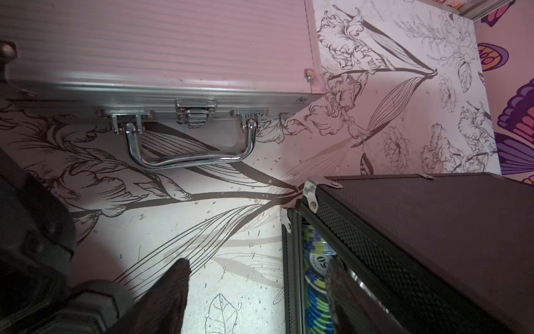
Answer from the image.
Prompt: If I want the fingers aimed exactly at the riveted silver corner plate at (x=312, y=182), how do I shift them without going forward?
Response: Right by 0.043 metres, up by 0.008 metres.

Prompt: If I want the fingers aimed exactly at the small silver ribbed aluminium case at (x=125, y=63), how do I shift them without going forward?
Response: Left by 0.074 metres, up by 0.088 metres.

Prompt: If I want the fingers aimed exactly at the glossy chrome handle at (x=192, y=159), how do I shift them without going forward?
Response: Left by 0.059 metres, up by 0.017 metres.

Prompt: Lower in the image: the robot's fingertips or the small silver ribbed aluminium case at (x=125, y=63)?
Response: The robot's fingertips.

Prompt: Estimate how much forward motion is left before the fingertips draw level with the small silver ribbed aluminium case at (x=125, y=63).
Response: 0.054 metres.

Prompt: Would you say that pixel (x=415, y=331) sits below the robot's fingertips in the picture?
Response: Yes.

